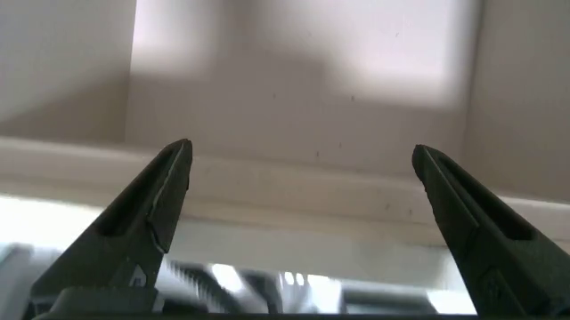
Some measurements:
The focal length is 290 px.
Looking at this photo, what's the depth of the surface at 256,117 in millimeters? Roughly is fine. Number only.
290

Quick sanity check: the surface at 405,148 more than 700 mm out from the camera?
no

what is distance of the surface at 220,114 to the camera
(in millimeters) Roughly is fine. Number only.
289

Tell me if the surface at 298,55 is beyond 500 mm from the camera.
no

